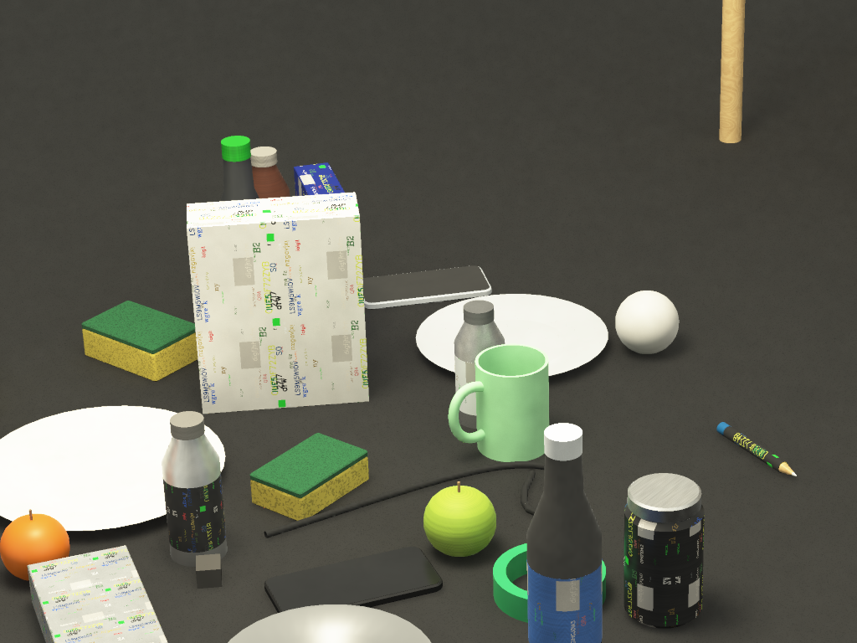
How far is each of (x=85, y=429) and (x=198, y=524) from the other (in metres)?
0.283

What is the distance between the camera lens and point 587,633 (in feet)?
6.028

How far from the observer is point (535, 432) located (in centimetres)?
220.3

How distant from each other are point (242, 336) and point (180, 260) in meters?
0.398

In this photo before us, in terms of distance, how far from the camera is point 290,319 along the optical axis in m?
2.282

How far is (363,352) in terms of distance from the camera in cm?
230.6

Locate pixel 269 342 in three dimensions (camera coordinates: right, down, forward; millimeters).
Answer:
(-159, 21, 2291)

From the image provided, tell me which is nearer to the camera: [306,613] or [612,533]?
[306,613]

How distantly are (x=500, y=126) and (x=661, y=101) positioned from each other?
230 millimetres

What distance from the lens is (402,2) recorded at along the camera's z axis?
348.9cm

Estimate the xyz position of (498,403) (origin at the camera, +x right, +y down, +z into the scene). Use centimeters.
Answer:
(6.7, 7.8, 218.5)

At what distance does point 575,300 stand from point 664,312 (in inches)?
7.06

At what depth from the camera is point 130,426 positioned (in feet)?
7.480

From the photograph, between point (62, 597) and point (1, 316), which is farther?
point (1, 316)

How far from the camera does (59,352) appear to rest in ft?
8.061

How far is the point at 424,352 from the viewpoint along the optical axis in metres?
2.395

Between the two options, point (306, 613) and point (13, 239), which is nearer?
point (306, 613)
